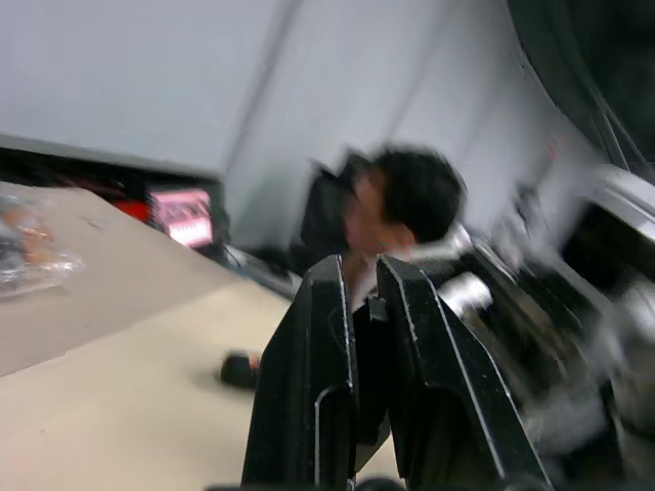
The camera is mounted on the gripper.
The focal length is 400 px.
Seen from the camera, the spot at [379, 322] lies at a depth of 7.3 centimeters.
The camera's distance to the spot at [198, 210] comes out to 94.7 centimeters.
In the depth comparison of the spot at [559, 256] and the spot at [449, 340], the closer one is the spot at [449, 340].
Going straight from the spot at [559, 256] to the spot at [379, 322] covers 12.9 centimeters.
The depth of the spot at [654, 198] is 15.2 centimeters.
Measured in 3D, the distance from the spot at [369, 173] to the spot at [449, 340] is 79.9 centimeters.
